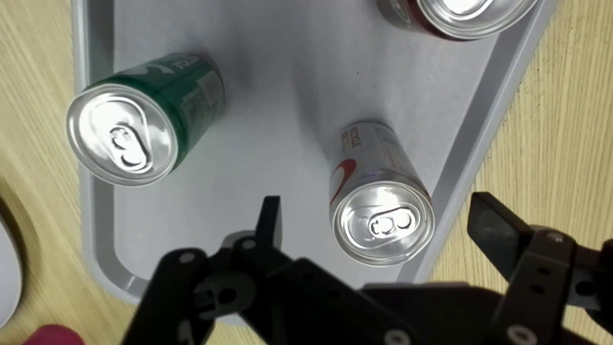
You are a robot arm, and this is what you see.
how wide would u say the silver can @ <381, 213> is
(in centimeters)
5 cm

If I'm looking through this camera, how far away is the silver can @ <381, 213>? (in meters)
0.18 m

